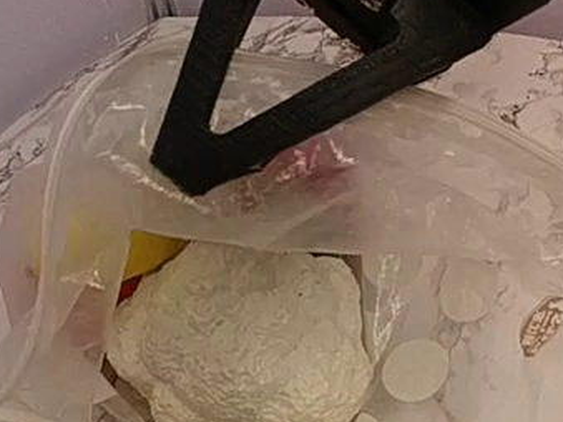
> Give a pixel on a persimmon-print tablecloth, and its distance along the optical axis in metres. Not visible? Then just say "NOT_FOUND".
NOT_FOUND
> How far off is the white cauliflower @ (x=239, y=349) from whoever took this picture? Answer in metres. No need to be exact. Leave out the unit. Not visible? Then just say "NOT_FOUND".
0.21
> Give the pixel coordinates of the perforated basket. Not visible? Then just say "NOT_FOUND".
NOT_FOUND
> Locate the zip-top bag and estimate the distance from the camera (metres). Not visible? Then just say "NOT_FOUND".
(x=489, y=358), 0.25 m
